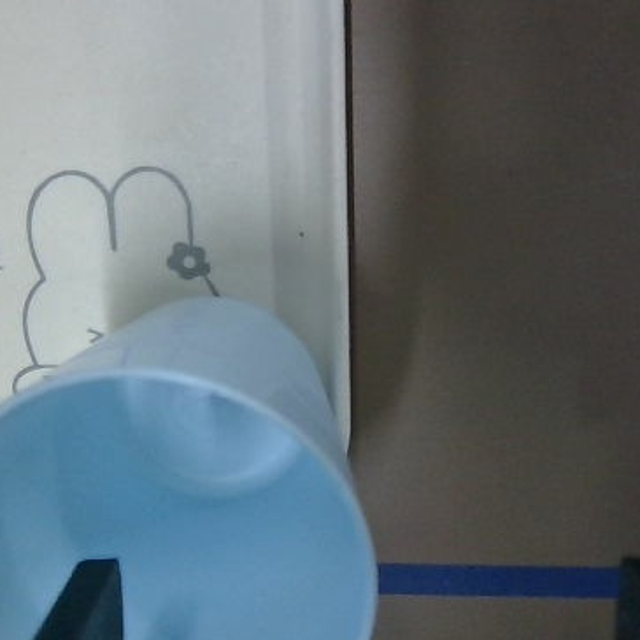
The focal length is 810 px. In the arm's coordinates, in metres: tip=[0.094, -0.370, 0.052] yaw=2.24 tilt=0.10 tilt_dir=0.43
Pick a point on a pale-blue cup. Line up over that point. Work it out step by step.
Pale-blue cup: at (179, 451)
Spot straight below the gripper: (366, 448)
Offset right in the image ≈ -0.049 m
Offset up in the image ≈ 0.002 m
Image right, in the arm's axes = (cos(yaw), sin(yaw)) = (cos(2.24), sin(2.24)) = (-0.620, 0.784)
Image up, in the arm's axes = (-sin(yaw), cos(yaw)) = (-0.784, -0.620)
Move = offset right × image right + offset up × image up = -0.049 × (-0.620, 0.784) + 0.002 × (-0.784, -0.620) = (0.029, -0.040) m
Target = tip + move = (0.094, -0.370) + (0.029, -0.040) = (0.123, -0.410) m
Distance to move = √(0.029² + (-0.040)²) = 0.049 m
Lined up before the move (within 0.02 m)? 0.049 ≥ 0.02, so no
